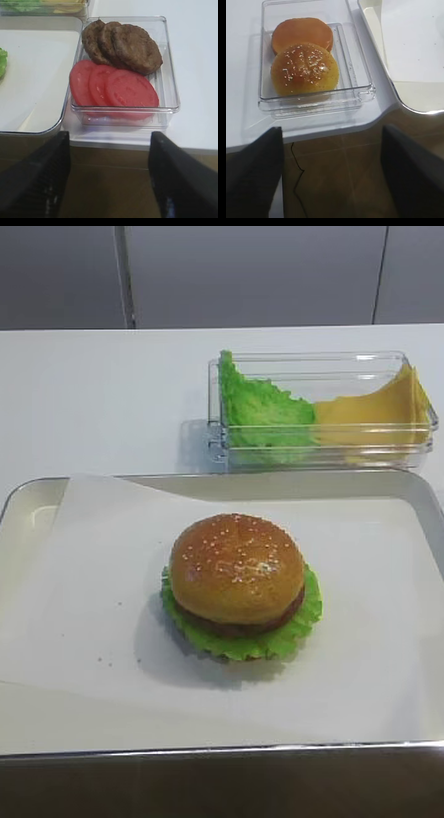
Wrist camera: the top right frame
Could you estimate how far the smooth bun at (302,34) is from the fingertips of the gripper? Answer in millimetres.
~262 mm

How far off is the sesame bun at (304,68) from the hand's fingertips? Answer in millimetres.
~168 mm

